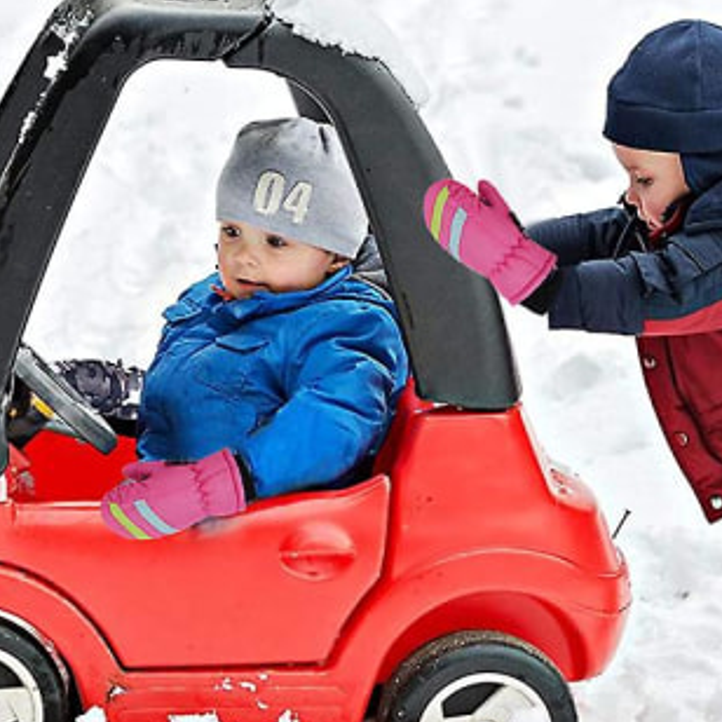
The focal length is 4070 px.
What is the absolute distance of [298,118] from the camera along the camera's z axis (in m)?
5.96

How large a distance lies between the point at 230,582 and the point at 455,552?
0.31m

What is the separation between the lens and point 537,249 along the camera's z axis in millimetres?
5215

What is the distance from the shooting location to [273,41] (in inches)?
201

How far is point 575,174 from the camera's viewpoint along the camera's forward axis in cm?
1097

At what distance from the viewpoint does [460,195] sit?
5.20 metres

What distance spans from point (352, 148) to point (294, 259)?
0.57 meters

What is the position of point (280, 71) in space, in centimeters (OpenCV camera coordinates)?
(-10, -37, 514)

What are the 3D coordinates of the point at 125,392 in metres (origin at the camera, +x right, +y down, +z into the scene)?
(-0.39, 0.05, 6.67)

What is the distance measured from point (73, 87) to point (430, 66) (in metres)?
7.39

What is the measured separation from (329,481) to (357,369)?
0.53 feet

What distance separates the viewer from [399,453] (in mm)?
5544

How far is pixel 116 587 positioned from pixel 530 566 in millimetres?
581

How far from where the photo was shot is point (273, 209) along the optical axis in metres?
5.73

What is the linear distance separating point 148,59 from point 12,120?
0.19 m

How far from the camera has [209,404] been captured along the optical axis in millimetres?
5852

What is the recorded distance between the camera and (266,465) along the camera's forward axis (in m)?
5.45

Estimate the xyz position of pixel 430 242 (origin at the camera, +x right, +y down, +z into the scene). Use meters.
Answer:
(0.09, -0.16, 5.37)
